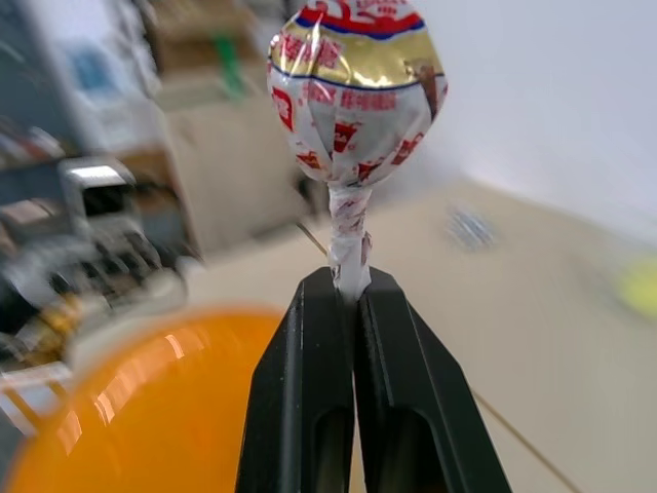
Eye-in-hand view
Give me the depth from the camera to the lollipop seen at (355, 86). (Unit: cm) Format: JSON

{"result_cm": 6.7}

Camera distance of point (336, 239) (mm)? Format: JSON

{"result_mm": 80}

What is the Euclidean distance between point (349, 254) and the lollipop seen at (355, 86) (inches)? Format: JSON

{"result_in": 1.2}

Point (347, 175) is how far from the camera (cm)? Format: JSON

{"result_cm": 7.4}

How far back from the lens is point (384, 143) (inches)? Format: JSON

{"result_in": 2.8}

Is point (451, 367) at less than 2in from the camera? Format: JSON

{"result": false}

